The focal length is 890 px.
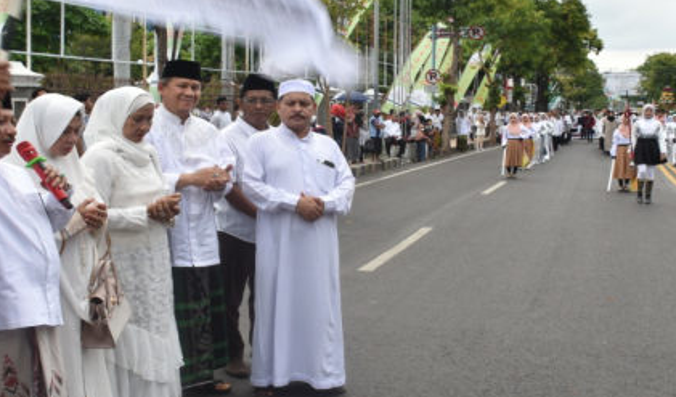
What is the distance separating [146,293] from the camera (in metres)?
4.33

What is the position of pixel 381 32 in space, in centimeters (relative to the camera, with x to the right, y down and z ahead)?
(250, -960, 5146)

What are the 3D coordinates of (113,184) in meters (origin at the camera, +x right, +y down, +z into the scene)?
(-1.10, -0.07, 4.30)

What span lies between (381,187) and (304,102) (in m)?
13.6

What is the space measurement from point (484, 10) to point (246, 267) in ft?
99.9

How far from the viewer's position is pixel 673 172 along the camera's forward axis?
24.9 meters

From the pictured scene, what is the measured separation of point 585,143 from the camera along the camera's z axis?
2039 inches

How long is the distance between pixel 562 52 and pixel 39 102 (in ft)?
184

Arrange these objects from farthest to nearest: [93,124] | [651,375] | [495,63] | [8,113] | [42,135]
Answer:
1. [495,63]
2. [651,375]
3. [93,124]
4. [42,135]
5. [8,113]

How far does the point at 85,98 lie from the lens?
1068 centimetres

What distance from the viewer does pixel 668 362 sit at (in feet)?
18.1

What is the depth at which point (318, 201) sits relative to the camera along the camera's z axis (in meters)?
4.82

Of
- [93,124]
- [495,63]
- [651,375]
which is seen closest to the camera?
[93,124]

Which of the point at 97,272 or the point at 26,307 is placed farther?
the point at 97,272

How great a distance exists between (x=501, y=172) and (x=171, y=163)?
1930cm

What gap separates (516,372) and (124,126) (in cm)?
268

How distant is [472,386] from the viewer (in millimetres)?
4990

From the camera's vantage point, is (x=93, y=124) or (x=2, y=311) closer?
(x=2, y=311)

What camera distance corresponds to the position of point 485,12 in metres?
34.5

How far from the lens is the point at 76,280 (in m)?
3.81

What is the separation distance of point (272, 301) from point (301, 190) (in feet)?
2.08

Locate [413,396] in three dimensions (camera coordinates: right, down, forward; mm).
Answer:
(405, 1062, 4817)

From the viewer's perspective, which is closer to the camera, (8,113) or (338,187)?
(8,113)
